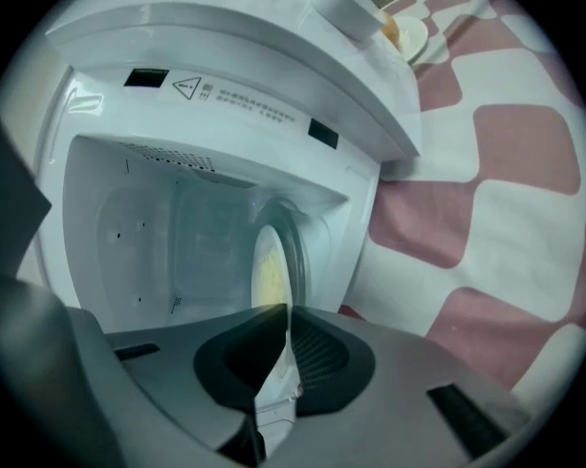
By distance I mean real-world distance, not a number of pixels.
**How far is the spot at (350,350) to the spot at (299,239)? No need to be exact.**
11 cm

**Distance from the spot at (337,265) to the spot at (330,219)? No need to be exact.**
4 cm

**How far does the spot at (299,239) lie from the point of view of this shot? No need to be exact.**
15 cm

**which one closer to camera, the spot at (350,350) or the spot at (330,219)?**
the spot at (350,350)

